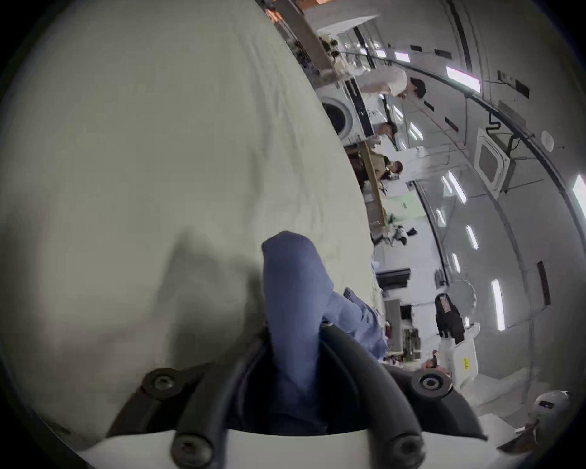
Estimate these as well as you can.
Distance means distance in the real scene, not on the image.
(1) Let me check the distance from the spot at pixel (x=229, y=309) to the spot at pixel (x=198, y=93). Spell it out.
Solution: one hundred seventy-four millimetres
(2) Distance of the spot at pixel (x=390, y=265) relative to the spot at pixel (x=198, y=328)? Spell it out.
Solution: six thousand eight millimetres
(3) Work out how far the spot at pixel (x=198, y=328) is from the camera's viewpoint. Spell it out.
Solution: eighty-five millimetres
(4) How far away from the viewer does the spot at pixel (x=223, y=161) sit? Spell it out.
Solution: one hundred twenty-seven millimetres
